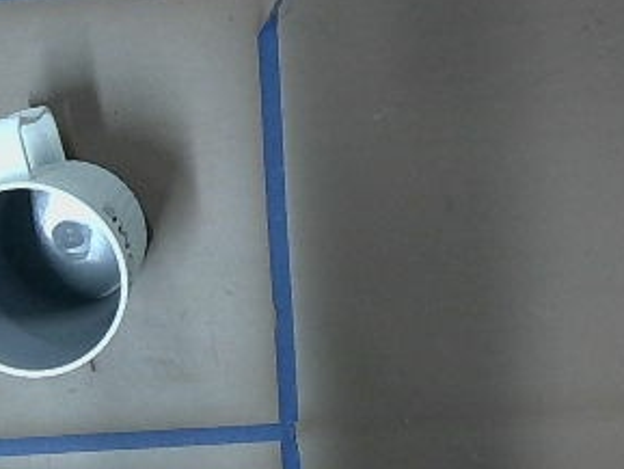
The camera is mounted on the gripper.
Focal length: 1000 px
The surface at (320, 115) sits 49.6 cm from the camera.
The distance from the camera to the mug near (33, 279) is 50.2 cm.
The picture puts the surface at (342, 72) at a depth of 49.1 cm.
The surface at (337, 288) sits 51.6 cm from the camera.
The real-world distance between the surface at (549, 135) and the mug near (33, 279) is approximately 26.9 cm.
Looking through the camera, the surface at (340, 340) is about 52.2 cm away.
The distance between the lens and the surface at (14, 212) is 48.3 cm.
